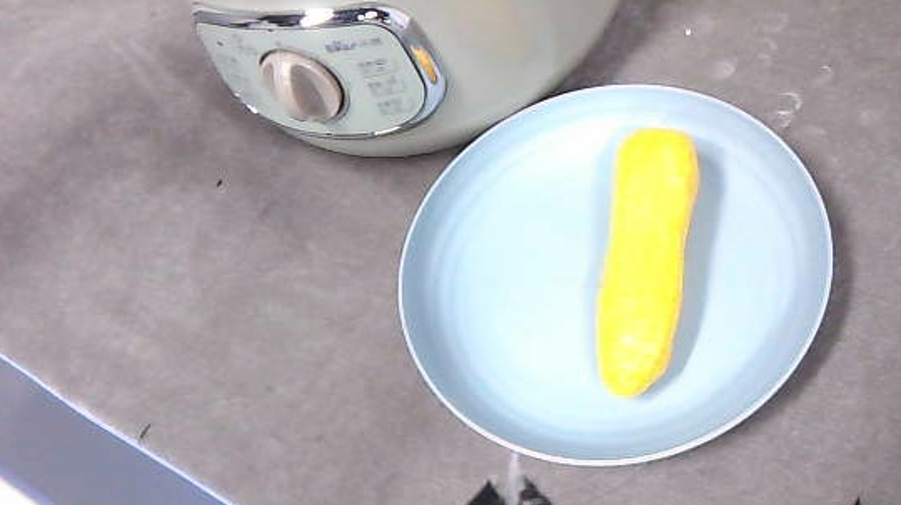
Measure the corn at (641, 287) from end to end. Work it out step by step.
Actual size: about 12.6 cm
Endpoints: (627, 396), (662, 130)
Size in pixels = sqrt((662 - 627)^2 + (396 - 130)^2) = 268 px
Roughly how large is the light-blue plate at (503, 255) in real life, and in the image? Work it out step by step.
Actual size: about 19.9 cm
Endpoints: (401, 275), (830, 275)
Size in pixels = 830 - 401 = 429 px
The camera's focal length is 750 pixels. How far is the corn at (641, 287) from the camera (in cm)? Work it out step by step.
Depth = focal length * actual size / size in pixels = 750 * 12.6 / 268 = 35.3 cm
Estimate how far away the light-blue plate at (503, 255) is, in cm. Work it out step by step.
Depth = focal length * actual size / size in pixels = 750 * 19.9 / 429 = 34.8 cm
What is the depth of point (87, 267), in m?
0.458
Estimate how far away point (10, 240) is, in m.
0.484
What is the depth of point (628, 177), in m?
0.347
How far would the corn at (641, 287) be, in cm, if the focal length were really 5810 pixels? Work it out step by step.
Depth = focal length * actual size / size in pixels = 5810 * 12.6 / 268 = 273.2 cm
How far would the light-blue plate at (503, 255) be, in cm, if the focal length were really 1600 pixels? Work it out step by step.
Depth = focal length * actual size / size in pixels = 1600 * 19.9 / 429 = 74.2 cm
